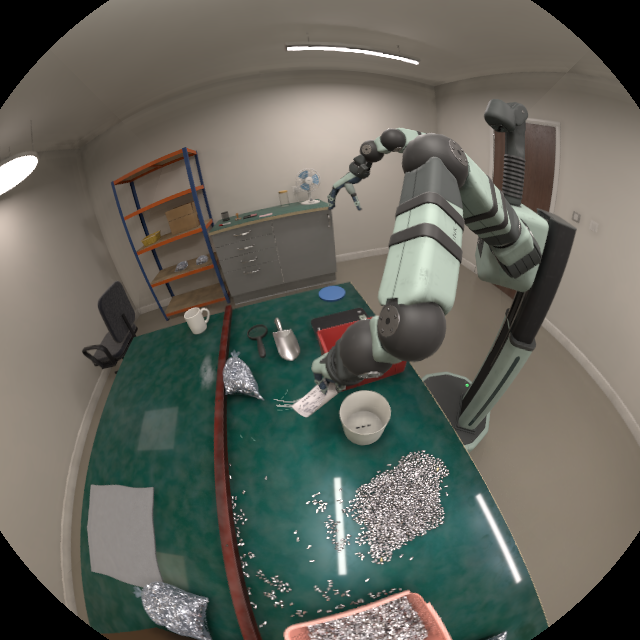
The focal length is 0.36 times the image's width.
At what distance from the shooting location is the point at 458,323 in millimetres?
1873

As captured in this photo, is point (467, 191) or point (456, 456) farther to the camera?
point (456, 456)

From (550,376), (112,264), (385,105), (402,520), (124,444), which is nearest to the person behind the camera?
(402,520)

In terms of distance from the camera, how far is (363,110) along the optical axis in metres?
1.914

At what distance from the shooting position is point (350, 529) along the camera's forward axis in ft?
1.139

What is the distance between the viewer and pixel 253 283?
2359 mm

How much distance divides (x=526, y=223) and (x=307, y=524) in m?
0.845

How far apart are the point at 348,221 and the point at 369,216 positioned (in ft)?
0.997

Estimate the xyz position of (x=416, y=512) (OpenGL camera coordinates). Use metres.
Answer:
(0.209, -0.417, -0.346)

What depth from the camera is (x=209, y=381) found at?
720 mm

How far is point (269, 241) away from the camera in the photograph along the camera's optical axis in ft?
7.016

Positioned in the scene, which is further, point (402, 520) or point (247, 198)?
point (247, 198)

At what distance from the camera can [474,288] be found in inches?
90.06

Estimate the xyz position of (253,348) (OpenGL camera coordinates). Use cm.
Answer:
(-24.8, -10.6, -83.2)

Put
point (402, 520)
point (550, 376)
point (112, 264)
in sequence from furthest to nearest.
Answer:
1. point (112, 264)
2. point (550, 376)
3. point (402, 520)

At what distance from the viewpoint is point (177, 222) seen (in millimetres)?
1945

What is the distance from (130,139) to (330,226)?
2646 mm

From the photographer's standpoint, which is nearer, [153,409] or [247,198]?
[153,409]

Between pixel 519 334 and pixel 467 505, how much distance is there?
0.533m

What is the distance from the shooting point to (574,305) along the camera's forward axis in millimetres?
1206

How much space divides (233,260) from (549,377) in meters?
3.129

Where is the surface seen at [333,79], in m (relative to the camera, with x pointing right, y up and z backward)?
(0.154, 2.750, -1.606)

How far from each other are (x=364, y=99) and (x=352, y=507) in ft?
11.120
